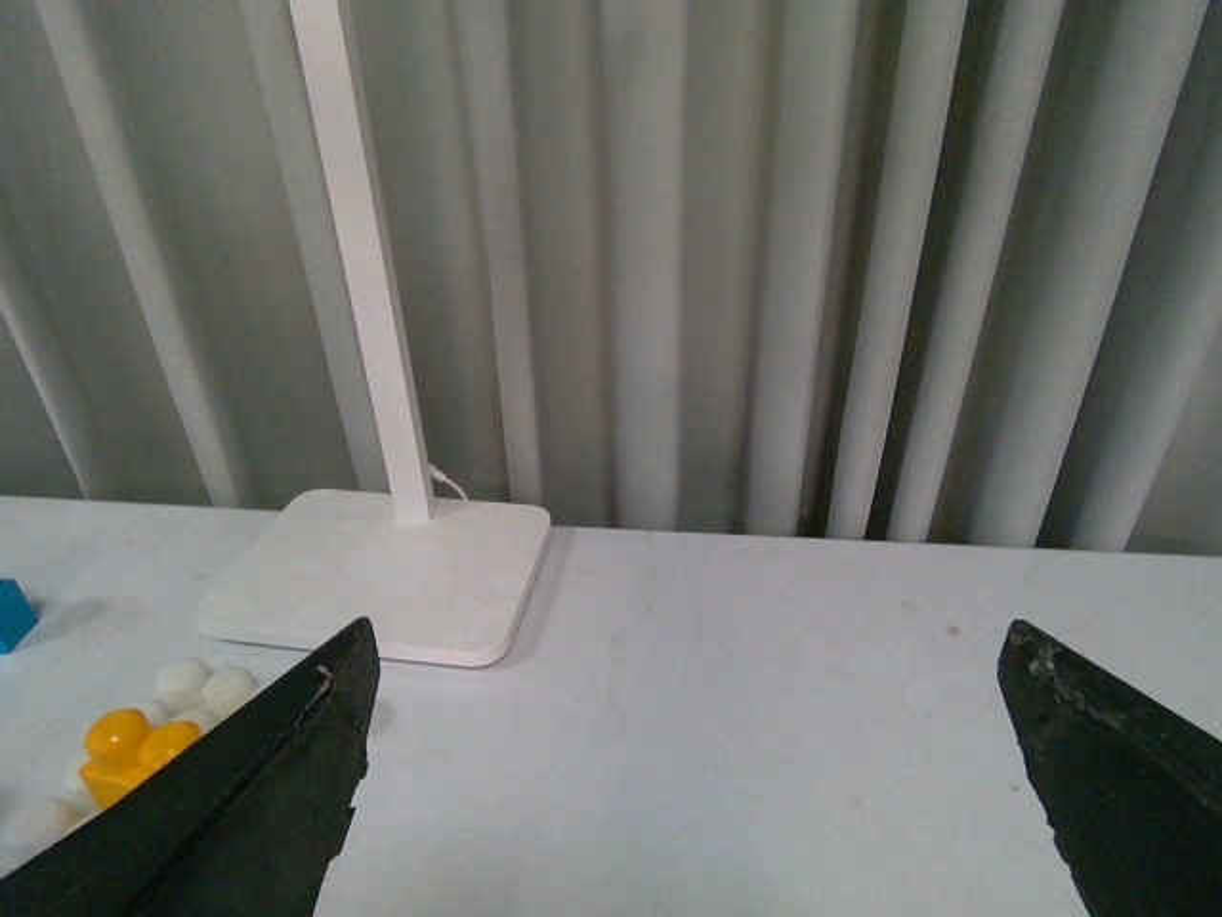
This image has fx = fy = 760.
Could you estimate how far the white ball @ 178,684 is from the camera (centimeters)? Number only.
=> 43.3
